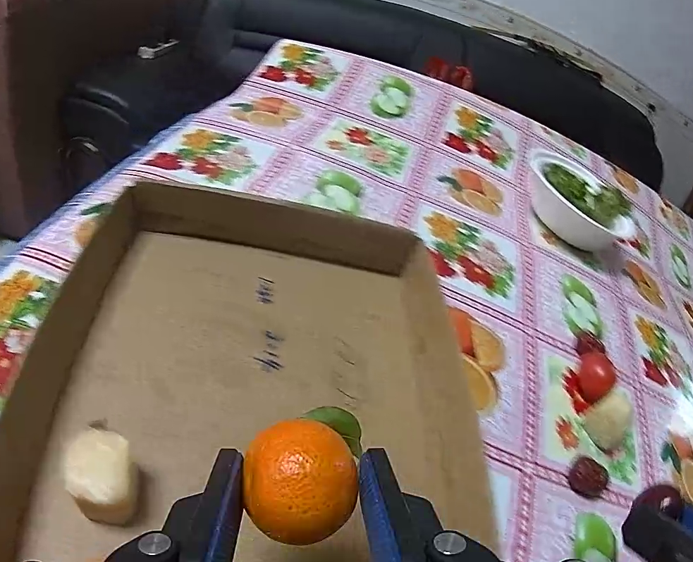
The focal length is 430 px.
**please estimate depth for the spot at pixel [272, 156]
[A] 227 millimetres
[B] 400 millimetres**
B

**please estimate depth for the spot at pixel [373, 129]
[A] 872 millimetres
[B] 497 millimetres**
B

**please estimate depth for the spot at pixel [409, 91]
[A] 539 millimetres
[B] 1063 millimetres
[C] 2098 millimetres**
A

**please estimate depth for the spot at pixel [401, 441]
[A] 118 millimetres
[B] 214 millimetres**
B

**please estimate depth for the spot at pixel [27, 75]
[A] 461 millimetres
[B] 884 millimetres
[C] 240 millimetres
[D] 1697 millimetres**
B

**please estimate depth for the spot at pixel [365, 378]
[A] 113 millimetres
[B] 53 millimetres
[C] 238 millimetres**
C

